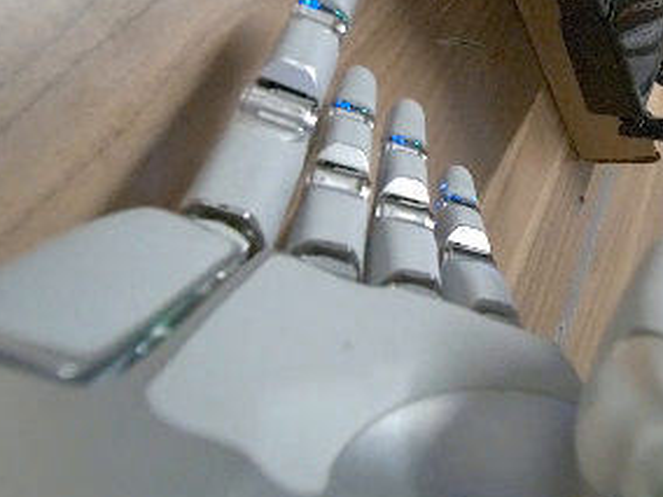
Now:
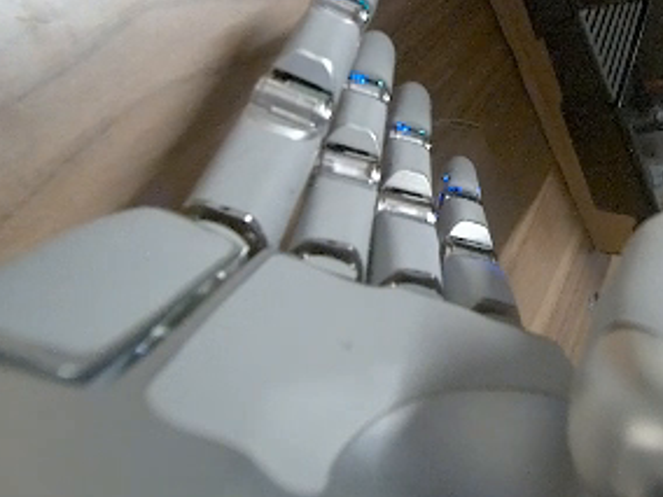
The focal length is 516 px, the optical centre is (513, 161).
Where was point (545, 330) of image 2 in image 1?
[539, 225]
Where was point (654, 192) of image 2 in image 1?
[638, 95]
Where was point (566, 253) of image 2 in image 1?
[554, 163]
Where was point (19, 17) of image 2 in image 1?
out of view
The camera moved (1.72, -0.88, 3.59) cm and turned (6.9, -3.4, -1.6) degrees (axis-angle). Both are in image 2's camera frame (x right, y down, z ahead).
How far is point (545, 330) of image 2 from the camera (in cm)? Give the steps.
In image 1: (539, 225)
Lens distortion: small, but non-square pixels can throw off triangulation
Depth ≈ 29.5 cm
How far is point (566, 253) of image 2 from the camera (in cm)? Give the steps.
In image 1: (554, 163)
Lens distortion: small, but non-square pixels can throw off triangulation
Depth ≈ 32.2 cm
